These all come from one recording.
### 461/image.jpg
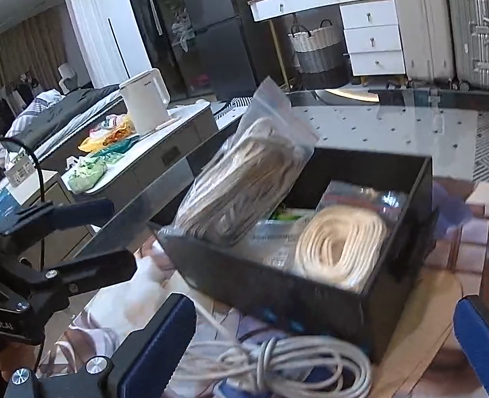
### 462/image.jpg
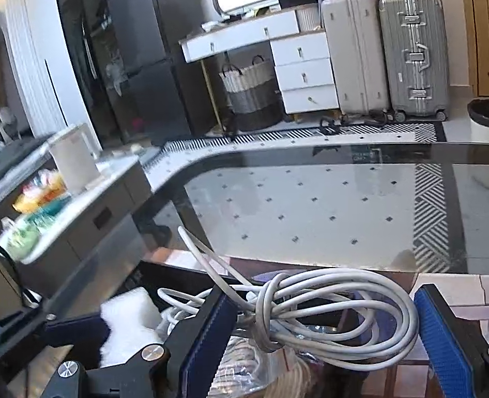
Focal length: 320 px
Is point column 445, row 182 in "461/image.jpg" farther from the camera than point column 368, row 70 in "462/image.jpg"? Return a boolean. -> false
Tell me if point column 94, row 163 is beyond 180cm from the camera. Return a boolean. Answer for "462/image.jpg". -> false
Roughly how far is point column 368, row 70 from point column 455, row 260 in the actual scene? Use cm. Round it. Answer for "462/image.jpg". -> 160
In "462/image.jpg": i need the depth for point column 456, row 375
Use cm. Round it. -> 6
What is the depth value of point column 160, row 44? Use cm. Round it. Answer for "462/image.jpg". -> 202
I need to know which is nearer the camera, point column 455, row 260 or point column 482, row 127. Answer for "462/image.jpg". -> point column 455, row 260
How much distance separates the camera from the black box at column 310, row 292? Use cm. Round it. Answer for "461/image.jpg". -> 14
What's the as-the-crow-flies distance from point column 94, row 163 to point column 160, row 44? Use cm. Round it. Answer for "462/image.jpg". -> 130
